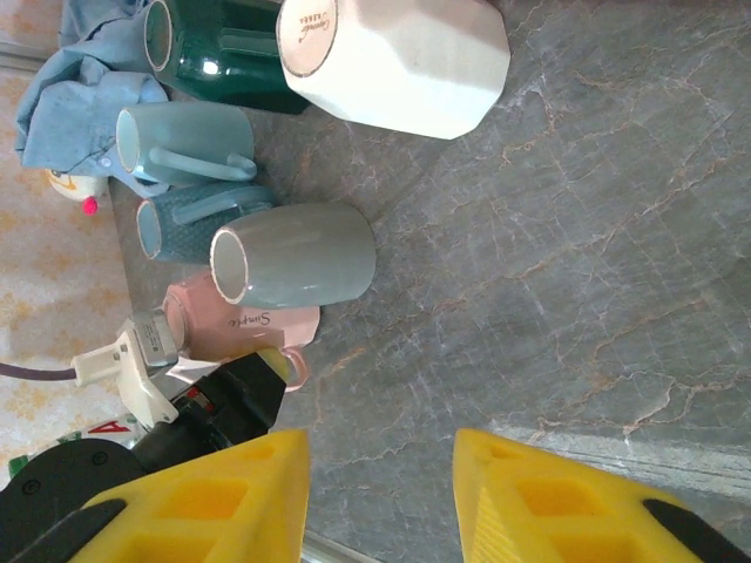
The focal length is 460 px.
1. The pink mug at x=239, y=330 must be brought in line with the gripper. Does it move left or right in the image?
right
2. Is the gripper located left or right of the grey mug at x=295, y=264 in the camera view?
right
